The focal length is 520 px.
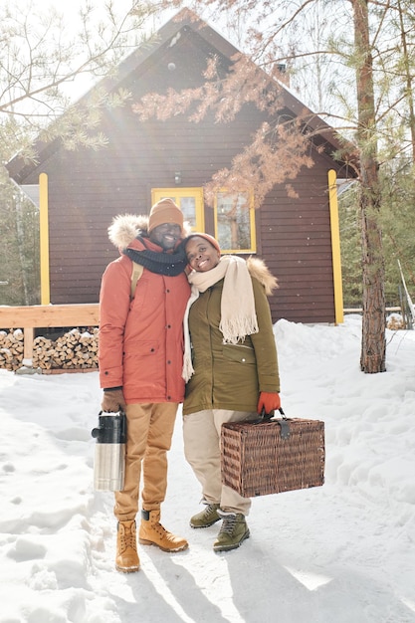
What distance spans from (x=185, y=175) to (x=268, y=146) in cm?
405

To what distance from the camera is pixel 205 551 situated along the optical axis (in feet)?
9.06

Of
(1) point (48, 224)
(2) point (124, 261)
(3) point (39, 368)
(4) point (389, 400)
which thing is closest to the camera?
(2) point (124, 261)

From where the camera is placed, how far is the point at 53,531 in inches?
108

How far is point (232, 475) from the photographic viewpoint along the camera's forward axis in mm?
2658

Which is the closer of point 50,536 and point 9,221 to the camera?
point 50,536

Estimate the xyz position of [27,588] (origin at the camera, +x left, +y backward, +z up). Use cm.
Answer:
(73, -211, -113)

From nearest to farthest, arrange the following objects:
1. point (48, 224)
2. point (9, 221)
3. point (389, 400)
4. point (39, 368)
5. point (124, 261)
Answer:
point (124, 261) < point (389, 400) < point (39, 368) < point (48, 224) < point (9, 221)

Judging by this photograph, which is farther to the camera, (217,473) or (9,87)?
(9,87)

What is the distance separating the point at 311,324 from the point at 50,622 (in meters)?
8.52

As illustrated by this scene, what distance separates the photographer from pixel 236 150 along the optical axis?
10.1m

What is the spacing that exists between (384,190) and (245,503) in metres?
3.14

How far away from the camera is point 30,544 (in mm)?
2475

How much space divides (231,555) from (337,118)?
15.2 feet

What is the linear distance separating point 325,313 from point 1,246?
18.5 meters

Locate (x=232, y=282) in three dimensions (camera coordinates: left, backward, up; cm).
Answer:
(-14, -297, 17)

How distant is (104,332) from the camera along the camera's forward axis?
2.71 m

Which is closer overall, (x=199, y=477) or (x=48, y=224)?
(x=199, y=477)

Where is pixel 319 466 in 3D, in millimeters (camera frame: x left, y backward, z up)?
(-592, -2729, -814)

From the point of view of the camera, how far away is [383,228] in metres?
4.39

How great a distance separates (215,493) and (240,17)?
4.98 m

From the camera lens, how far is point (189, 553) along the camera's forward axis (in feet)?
9.00

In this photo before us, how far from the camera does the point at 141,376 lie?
8.90 feet
